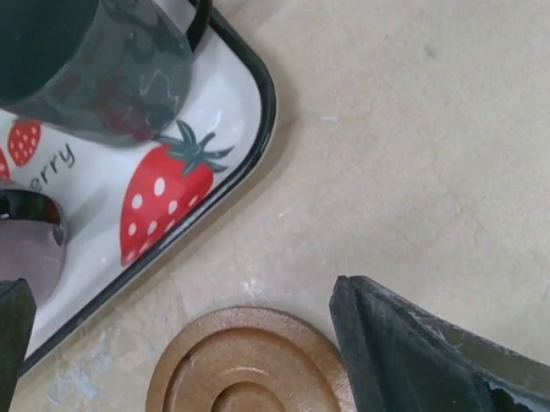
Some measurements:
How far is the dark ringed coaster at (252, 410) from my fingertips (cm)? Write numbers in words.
twelve centimetres
